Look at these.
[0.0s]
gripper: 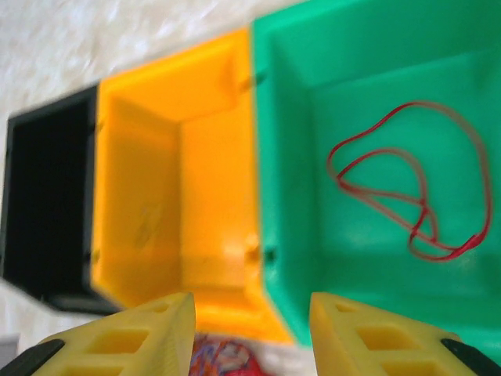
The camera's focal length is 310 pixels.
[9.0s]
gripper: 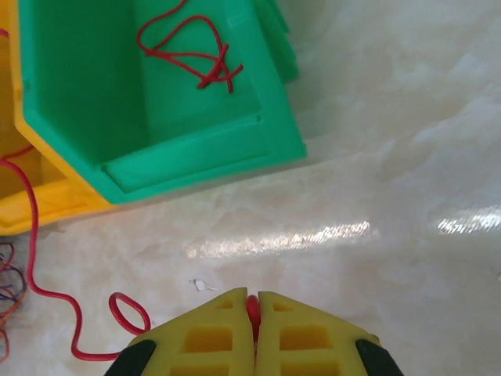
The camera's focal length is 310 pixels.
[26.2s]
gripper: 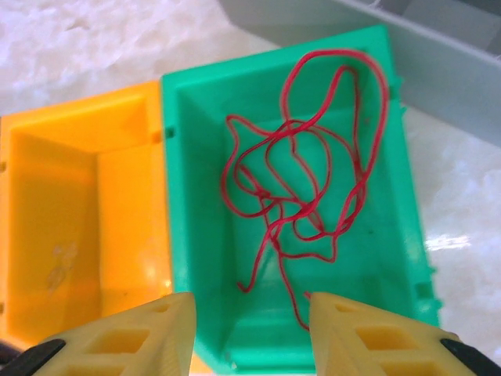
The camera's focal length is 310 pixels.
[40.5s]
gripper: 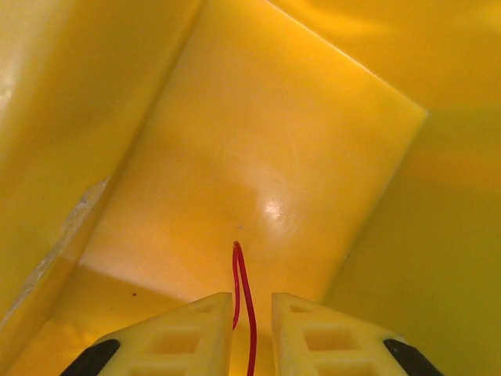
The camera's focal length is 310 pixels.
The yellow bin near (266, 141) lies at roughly 4.7in from the camera.
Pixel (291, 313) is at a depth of 3.0in.
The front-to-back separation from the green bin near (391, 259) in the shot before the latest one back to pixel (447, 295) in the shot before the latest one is 1.3in.
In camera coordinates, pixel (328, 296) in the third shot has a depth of 3.4in.
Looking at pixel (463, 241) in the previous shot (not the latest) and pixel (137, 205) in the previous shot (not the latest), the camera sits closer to pixel (463, 241) in the previous shot (not the latest).
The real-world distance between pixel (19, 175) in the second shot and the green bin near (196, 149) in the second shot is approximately 6.1in.
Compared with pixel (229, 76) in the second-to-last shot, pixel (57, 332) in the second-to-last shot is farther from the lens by 2.0in.
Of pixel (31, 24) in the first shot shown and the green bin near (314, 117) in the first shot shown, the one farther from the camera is pixel (31, 24) in the first shot shown.
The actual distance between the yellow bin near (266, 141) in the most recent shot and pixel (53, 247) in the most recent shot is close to 3.0in.
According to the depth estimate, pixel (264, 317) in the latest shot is 5.2in from the camera.
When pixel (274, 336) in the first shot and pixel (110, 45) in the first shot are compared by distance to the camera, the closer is pixel (274, 336) in the first shot.
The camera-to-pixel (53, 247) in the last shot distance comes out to 2.9in.
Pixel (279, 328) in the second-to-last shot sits 7.7in from the camera.
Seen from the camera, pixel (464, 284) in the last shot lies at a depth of 3.3in.
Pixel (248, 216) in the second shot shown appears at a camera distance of 7.1in.
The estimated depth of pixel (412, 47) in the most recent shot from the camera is 3.6in.
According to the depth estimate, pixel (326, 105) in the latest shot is 4.7in from the camera.
